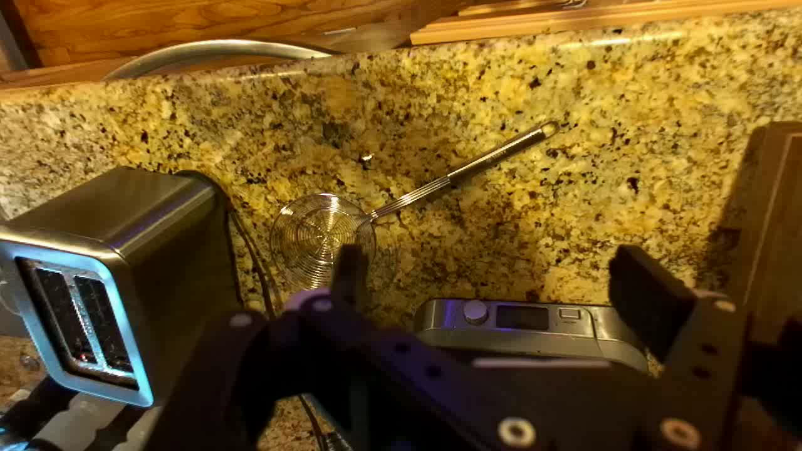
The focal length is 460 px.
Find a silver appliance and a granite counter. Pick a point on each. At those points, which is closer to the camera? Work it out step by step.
Silver appliance: at (520, 326), depth: about 58.2 cm
Granite counter: at (626, 94), depth: about 48.1 cm
Compare the depths: 48.1 < 58.2
Closer to the camera: granite counter
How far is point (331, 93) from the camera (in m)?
0.555
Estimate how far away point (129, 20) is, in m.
1.625
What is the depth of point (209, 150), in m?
0.635
